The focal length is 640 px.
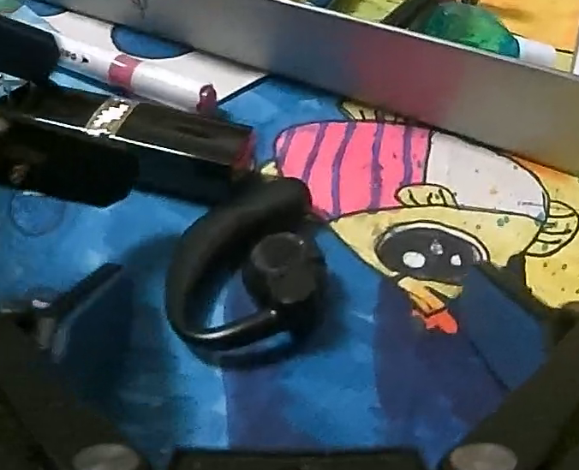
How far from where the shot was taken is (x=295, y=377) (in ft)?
0.474

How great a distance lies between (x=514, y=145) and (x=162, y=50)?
142 mm

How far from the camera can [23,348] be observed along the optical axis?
0.267ft

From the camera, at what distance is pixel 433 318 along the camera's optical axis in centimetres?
15.3

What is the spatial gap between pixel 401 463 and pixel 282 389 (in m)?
0.084

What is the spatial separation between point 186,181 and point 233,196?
1.4 cm

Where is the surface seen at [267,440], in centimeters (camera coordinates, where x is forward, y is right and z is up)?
(13.5, -0.5, -4.5)

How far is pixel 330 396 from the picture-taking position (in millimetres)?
141

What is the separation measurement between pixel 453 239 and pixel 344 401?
0.188ft

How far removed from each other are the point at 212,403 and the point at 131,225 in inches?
2.41

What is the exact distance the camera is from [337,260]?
16.8 cm

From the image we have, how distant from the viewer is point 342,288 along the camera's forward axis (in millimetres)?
161

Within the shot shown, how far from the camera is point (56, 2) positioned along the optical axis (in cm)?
26.9

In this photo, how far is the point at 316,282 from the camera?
144mm

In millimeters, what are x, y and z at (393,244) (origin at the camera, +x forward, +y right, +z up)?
(171, 28, -3)

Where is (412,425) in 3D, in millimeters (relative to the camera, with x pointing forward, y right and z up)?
(135, 27, -43)

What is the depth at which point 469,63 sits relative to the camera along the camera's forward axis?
0.180 metres
